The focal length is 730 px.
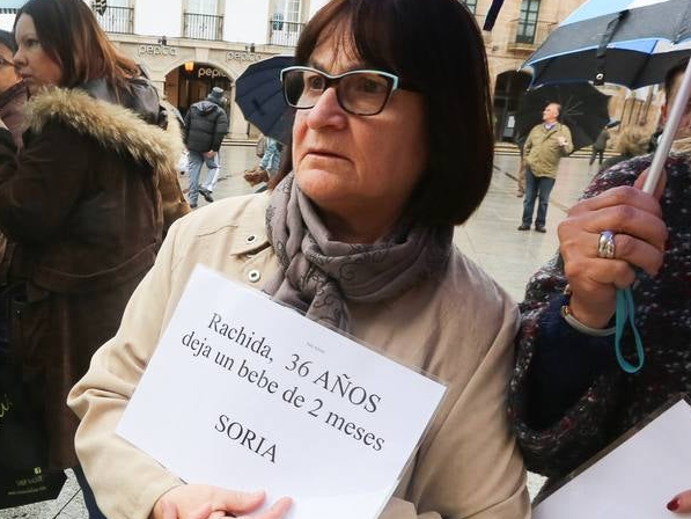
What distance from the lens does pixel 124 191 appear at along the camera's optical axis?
94.4 inches

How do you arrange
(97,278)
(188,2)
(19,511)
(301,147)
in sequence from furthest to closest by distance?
(188,2) → (19,511) → (97,278) → (301,147)

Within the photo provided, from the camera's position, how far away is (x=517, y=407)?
1143 millimetres

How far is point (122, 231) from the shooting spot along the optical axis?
2408 millimetres

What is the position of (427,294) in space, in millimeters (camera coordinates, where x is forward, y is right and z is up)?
(1229, 123, -62)

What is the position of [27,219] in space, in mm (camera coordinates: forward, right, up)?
(2218, -1021, 136)

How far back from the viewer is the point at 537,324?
1136 millimetres

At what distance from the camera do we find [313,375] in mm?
1052

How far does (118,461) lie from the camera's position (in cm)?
114

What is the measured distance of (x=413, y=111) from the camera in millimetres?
1198

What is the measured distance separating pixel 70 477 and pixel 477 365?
3.27 m

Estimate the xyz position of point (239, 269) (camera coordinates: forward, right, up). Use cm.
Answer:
(126, -19, -2)

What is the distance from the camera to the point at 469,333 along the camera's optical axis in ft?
3.94

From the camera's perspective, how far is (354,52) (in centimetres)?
117

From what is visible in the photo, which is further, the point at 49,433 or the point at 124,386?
the point at 49,433

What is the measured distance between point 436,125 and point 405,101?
7 cm

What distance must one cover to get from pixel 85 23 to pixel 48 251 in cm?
78

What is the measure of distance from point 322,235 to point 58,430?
5.83 feet

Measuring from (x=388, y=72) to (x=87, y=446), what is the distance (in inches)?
31.0

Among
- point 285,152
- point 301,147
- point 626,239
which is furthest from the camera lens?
point 285,152

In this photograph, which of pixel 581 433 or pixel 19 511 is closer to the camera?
pixel 581 433

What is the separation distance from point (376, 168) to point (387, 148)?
32 millimetres

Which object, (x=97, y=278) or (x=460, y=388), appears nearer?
(x=460, y=388)
